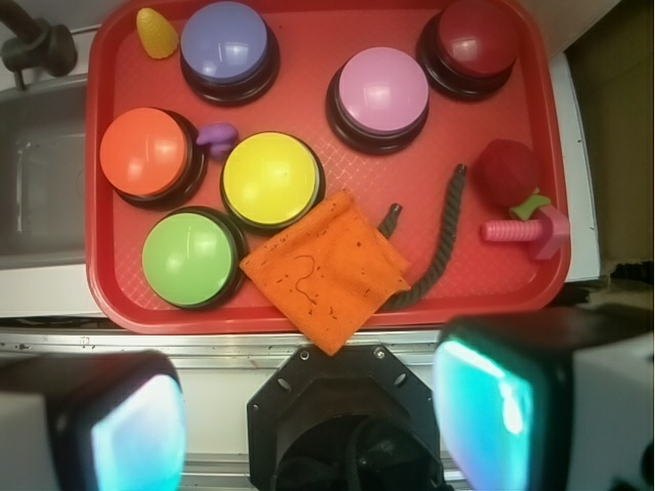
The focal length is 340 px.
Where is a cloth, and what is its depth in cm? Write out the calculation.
Position in the image: (324, 266)
Edges: (281, 313), (379, 230)
Apparent size = √((379 − 281)² + (313 − 230)²) = 128 px
Actual size ≈ 10.2 cm
Depth = focal length × actual size / apparent size = 340 × 10.2 / 128 = 27.1 cm
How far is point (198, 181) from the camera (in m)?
0.279
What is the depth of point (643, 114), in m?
0.248
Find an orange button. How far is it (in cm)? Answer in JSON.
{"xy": [142, 151], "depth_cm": 25.1}
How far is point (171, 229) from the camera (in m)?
0.256
